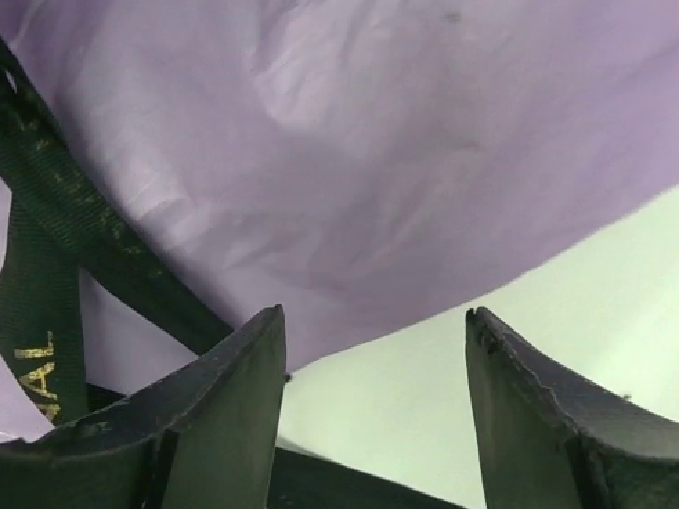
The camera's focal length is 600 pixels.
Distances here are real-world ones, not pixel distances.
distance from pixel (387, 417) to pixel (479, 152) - 14 centimetres
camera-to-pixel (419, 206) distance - 16 centimetres
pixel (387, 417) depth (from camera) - 26 centimetres
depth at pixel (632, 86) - 15 centimetres
